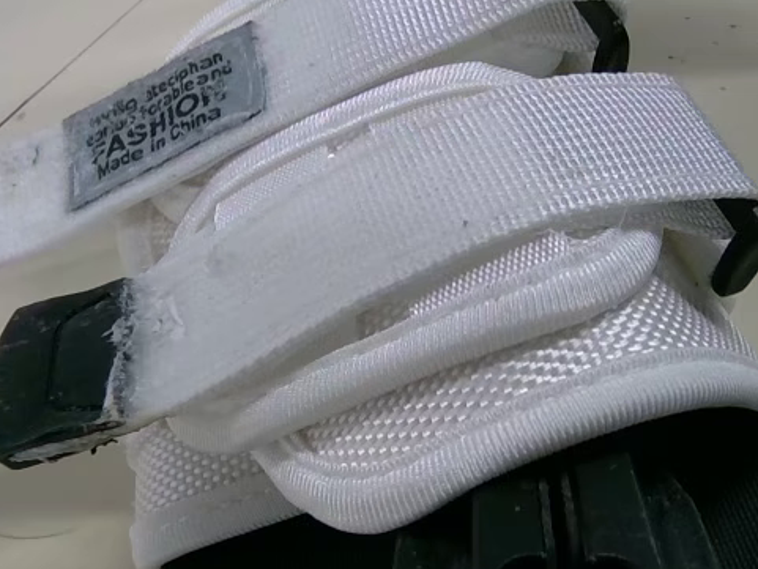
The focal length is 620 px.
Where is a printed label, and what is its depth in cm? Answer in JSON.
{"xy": [208, 89], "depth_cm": 8.8}
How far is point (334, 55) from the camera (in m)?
0.086
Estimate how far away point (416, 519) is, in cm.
6.2
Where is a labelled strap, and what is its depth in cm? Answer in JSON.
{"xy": [394, 10], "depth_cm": 8.6}
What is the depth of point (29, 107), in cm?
24.6
